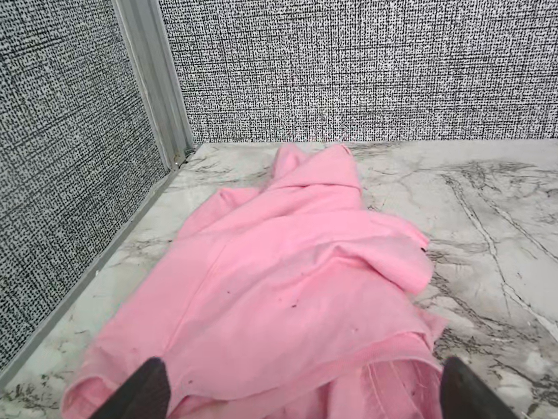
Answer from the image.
| the spot at pixel x=194, y=380 → the spot at pixel x=341, y=48 length (millimeters) | 404 |
| Euclidean distance the spot at pixel x=290, y=369 to the spot at pixel x=377, y=88 (millimeters) | 382 |
| farther from viewpoint the spot at pixel x=194, y=380 vs the spot at pixel x=364, y=72 | spot at pixel x=364, y=72 |
| the spot at pixel x=290, y=369 z distance from camera (millimeters) | 204 |
| the spot at pixel x=185, y=154 to the spot at pixel x=364, y=72 straight line (millimeters) | 299 |
| distance from camera to the spot at pixel x=185, y=154 (millimeters) | 549 |
| estimated depth of the spot at pixel x=377, y=88 (millimeters) | 464 |
| the spot at pixel x=490, y=40 camera range (millimeters) | 405 |
